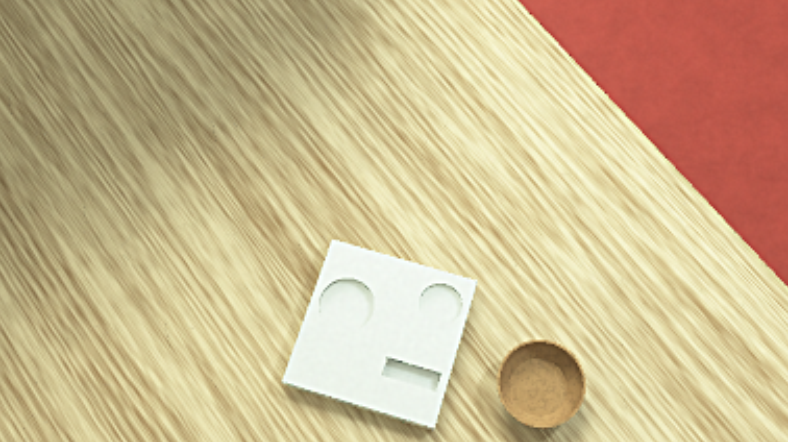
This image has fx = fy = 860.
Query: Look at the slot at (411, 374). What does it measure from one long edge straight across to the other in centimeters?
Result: around 1.8 cm
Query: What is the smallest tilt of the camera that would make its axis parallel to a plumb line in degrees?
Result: around 21°
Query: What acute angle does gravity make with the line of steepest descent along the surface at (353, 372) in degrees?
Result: around 90°
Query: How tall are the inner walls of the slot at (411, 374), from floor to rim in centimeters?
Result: around 1.0 cm
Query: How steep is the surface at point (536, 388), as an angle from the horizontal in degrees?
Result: around 0°
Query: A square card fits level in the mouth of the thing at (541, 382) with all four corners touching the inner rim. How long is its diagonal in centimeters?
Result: around 7.7 cm
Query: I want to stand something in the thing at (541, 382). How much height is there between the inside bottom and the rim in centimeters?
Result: around 2.1 cm
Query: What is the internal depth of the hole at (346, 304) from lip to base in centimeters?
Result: around 0.7 cm
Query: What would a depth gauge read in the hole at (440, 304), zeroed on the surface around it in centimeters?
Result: around 0.6 cm
